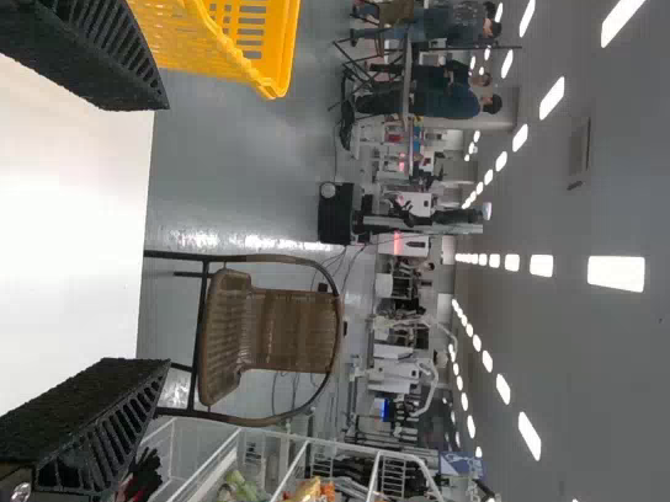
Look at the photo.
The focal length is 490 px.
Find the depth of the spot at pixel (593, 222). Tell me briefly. The spot at pixel (593, 222) lies at roughly 479.6 centimetres from the camera.
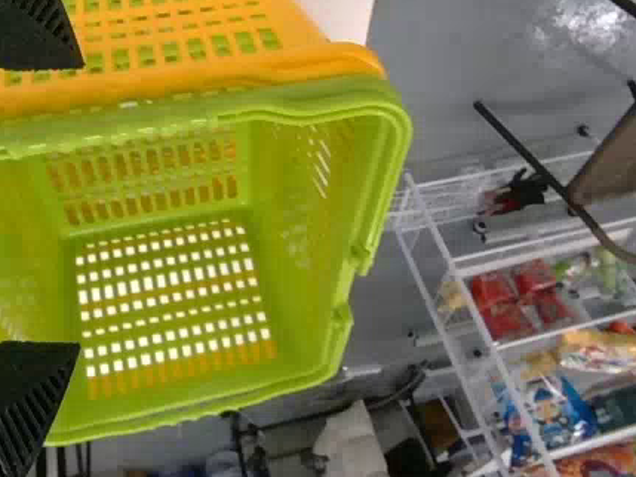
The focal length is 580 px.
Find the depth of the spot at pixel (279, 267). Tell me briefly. The spot at pixel (279, 267) lies at roughly 54.3 centimetres from the camera.
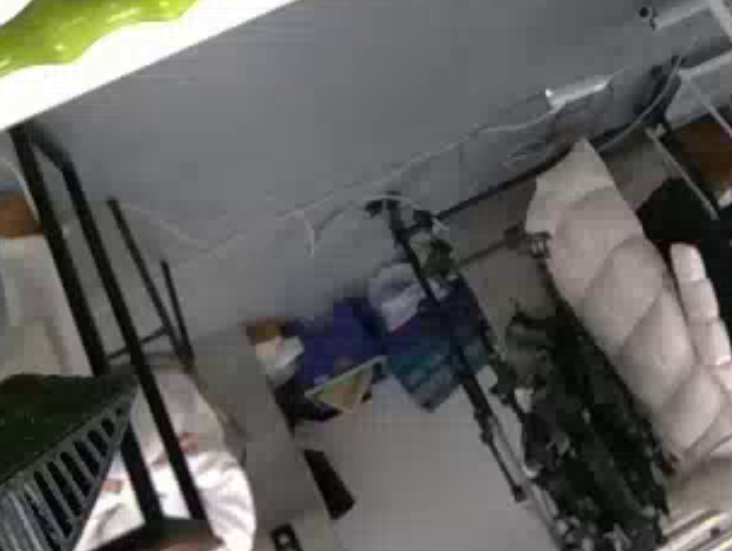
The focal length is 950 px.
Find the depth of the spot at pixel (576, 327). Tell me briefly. The spot at pixel (576, 327) lies at roughly 326.2 centimetres from the camera.
